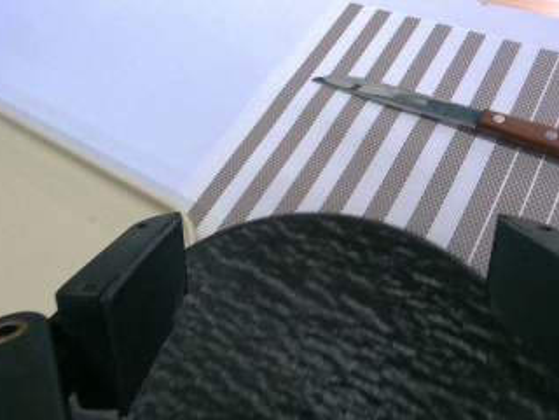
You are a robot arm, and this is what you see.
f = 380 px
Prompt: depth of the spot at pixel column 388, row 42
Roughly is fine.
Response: That's 26 cm.

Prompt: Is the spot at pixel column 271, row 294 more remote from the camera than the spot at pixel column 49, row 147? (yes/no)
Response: no

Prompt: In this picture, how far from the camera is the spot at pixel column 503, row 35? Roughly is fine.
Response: The spot at pixel column 503, row 35 sits about 24 cm away.

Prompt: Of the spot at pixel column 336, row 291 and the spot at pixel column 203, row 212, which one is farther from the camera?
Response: The spot at pixel column 203, row 212 lies farther out.

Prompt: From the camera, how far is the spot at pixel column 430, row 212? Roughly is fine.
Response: The spot at pixel column 430, row 212 sits about 20 cm away.

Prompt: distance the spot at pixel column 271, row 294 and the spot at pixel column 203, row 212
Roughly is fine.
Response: They're about 7 cm apart.

